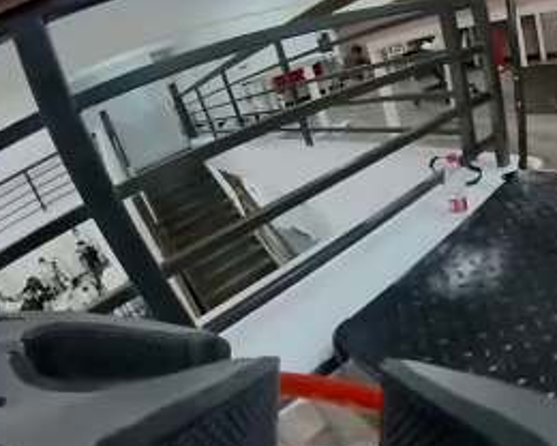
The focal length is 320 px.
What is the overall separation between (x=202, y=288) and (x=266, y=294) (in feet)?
13.053

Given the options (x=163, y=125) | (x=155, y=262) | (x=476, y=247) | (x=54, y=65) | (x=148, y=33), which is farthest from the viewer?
(x=163, y=125)

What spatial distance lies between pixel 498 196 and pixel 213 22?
6.482 meters

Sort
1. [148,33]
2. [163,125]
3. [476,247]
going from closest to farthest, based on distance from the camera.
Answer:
[476,247], [148,33], [163,125]

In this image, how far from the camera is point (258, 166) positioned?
10.768ft

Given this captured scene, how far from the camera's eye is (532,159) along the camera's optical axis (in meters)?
1.107

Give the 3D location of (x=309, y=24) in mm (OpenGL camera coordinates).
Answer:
(61, 439, -644)

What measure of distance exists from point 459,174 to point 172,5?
20.672 feet

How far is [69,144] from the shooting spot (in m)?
0.511

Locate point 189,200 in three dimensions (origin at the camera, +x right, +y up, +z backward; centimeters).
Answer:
(-148.8, 36.6, -538.1)

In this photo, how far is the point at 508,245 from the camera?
64.3 cm

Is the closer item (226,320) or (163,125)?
(226,320)

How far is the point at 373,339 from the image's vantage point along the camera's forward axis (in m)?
0.589

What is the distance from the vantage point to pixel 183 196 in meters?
5.440

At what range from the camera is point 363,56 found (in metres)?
5.447

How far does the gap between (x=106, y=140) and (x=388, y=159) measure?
5067mm

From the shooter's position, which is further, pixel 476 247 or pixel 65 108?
pixel 476 247

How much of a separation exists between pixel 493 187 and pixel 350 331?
0.819 m

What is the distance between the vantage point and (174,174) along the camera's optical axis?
0.622 metres

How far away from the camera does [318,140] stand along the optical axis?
2558 millimetres

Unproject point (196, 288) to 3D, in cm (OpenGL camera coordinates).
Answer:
(-116.6, -92.0, -453.8)

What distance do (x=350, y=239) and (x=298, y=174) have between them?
1.701 metres

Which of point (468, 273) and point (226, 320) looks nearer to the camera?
point (468, 273)
